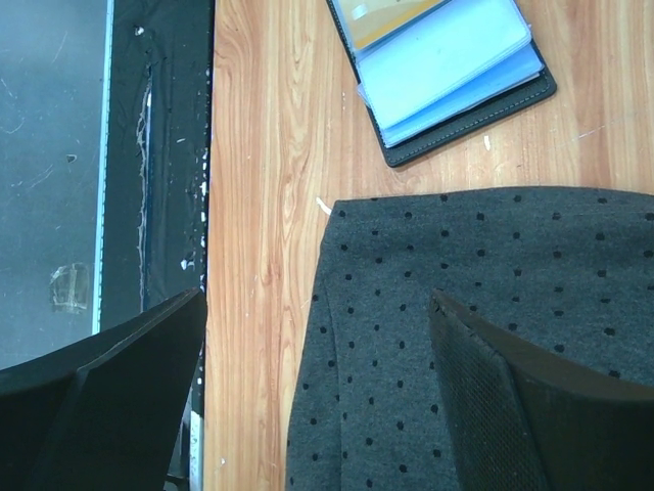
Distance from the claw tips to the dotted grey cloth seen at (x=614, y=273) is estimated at 16.6 cm.
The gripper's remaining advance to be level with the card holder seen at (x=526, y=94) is 14.2 cm.
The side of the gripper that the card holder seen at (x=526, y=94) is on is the right.
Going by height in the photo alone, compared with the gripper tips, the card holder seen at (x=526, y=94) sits higher.
